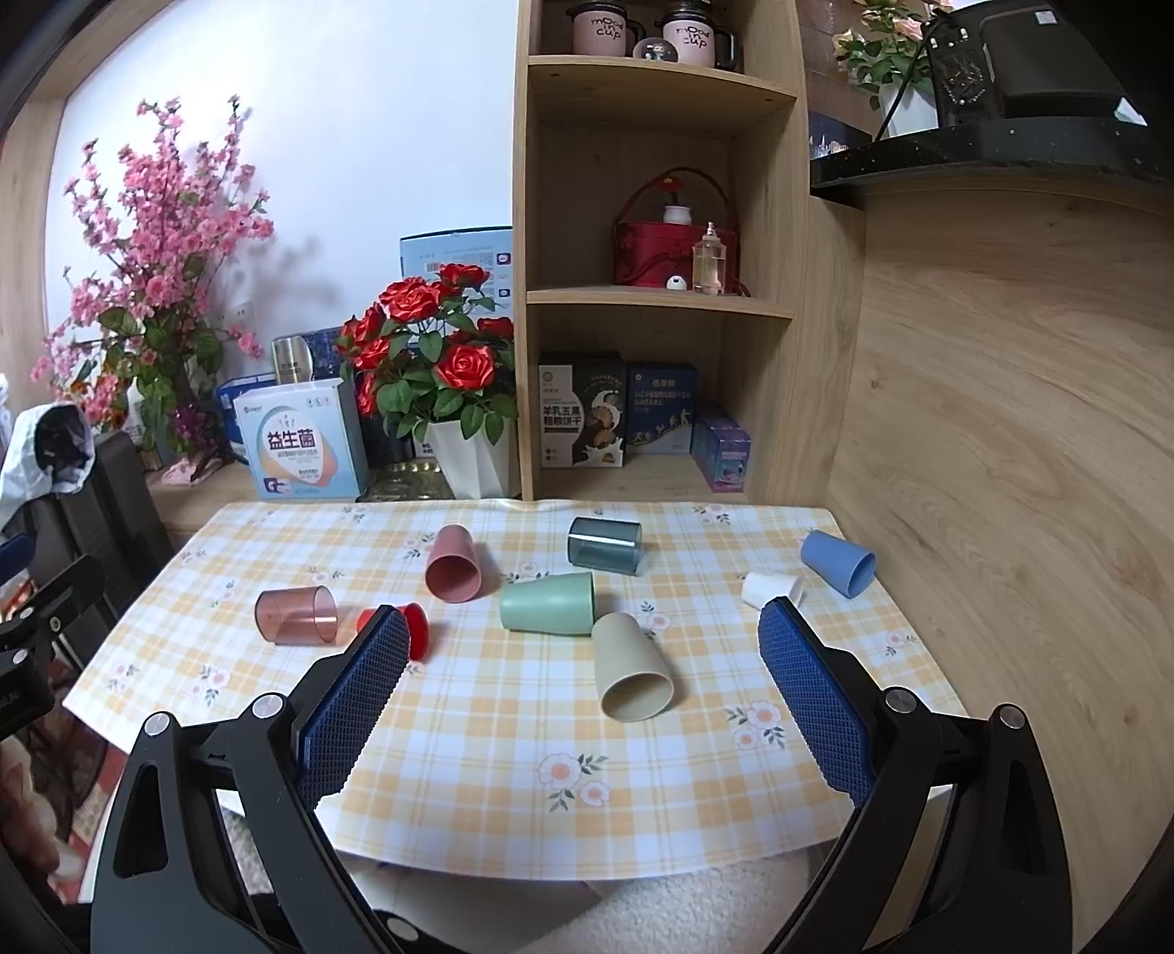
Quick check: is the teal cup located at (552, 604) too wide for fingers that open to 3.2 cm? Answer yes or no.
yes
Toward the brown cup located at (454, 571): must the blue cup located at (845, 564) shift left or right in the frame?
left
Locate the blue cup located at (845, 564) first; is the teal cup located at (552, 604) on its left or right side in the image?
left
